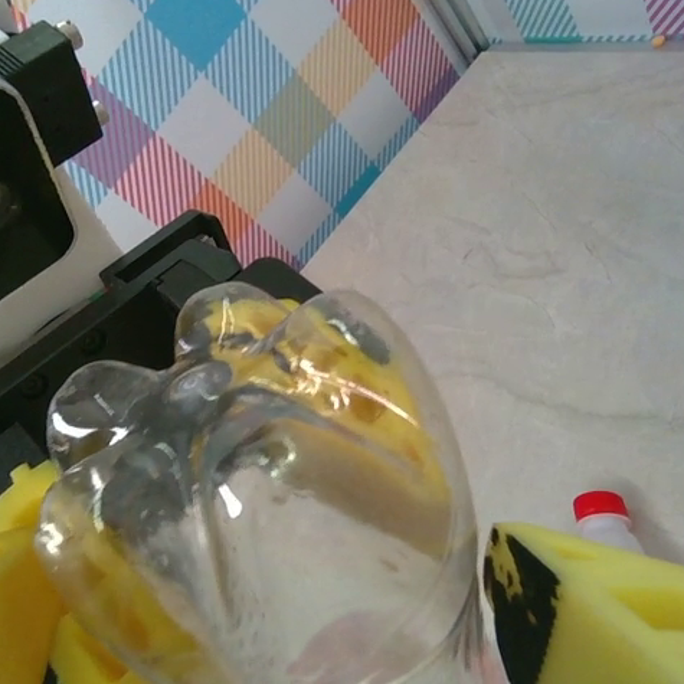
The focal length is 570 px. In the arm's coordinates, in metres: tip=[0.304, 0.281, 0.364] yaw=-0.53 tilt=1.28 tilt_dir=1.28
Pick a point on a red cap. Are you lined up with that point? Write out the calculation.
Red cap: at (595, 503)
Where the gripper would land, going straight down: (272, 553)
Offset right in the picture ≈ 0.006 m
Offset up in the picture ≈ 0.128 m
Picture right, in the arm's axes = (cos(yaw), sin(yaw)) = (cos(-0.53), sin(-0.53)) = (0.863, -0.506)
Picture up, in the arm's axes = (-sin(yaw), cos(yaw)) = (0.506, 0.863)
Move = offset right × picture right + offset up × picture up = 0.006 × (0.863, -0.506) + 0.128 × (0.506, 0.863) = (0.070, 0.107) m
Target = tip + move = (0.304, 0.281) + (0.070, 0.107) = (0.374, 0.388) m
Length of the move = √(0.070² + 0.107²) = 0.128 m
Lined up (within 0.02 m)? 0.128 ≥ 0.02, so no
